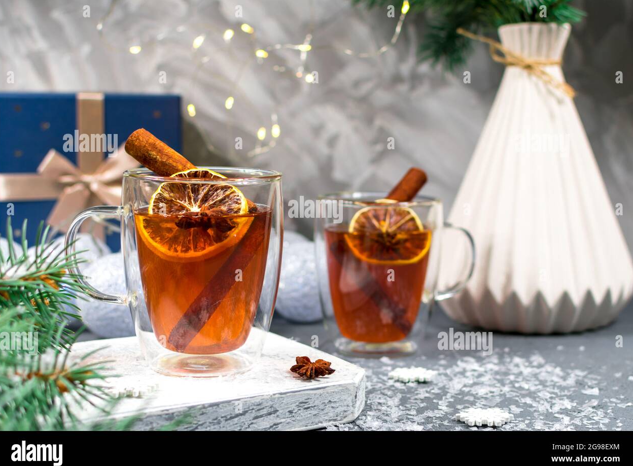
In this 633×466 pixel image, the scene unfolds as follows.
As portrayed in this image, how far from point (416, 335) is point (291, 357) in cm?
19

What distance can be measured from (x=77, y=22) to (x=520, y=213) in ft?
2.00

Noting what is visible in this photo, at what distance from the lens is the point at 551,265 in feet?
2.43

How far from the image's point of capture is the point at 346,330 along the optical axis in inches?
27.3

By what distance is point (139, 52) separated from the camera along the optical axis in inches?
36.9

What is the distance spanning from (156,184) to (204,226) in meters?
0.05

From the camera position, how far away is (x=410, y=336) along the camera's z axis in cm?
69

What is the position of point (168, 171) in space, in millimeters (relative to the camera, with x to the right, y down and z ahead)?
(-109, -45, 519)

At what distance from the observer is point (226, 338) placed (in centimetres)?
50

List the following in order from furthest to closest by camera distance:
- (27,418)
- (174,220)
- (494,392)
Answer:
(494,392), (174,220), (27,418)

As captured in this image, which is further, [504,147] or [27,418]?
[504,147]

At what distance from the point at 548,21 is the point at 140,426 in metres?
0.60

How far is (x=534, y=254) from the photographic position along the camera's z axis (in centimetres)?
74

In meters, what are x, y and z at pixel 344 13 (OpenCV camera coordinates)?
(0.04, -0.30, 0.96)

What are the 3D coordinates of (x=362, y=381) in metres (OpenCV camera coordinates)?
(0.03, 0.11, 0.50)

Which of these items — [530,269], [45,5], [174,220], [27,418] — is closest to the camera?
[27,418]

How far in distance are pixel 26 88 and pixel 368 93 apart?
0.45 meters

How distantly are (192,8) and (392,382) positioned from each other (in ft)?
1.96

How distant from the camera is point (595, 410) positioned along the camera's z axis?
521 millimetres

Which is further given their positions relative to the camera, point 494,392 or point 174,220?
point 494,392

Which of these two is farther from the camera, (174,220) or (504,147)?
(504,147)

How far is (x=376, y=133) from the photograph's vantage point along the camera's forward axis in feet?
3.22
